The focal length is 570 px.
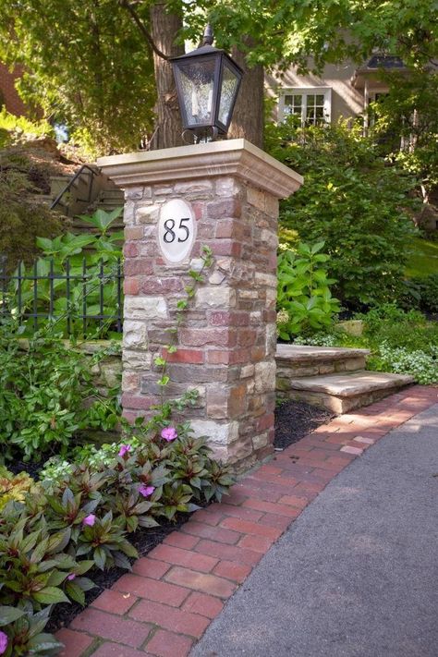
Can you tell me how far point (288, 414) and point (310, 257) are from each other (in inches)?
97.3

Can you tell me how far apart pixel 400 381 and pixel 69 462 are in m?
3.00

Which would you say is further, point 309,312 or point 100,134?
point 100,134

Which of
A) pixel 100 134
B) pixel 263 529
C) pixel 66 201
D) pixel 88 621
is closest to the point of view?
pixel 88 621

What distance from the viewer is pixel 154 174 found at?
308 centimetres

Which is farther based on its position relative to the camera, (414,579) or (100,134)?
(100,134)

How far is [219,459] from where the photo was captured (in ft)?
9.77

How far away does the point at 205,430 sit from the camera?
3.03 m

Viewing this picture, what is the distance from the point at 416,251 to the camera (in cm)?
916

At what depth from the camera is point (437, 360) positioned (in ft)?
18.8

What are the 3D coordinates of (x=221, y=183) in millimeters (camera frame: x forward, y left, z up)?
(2932, -12, 748)

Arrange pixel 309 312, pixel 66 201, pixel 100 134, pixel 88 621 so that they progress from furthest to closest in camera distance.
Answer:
1. pixel 100 134
2. pixel 66 201
3. pixel 309 312
4. pixel 88 621

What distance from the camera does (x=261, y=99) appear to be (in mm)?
7566

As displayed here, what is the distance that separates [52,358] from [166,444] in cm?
141

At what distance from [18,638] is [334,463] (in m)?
2.08

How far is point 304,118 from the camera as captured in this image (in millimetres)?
17453

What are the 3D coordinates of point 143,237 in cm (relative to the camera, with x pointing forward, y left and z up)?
(320, 42, 51)

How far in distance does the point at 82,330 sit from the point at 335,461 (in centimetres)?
213

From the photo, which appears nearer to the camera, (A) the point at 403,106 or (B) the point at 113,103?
(B) the point at 113,103

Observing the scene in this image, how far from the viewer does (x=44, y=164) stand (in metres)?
10.7

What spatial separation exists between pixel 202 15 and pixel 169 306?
6024 millimetres

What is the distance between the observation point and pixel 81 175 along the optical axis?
11.4 meters

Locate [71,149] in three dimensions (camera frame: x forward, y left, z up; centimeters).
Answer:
(1502, 389, 474)
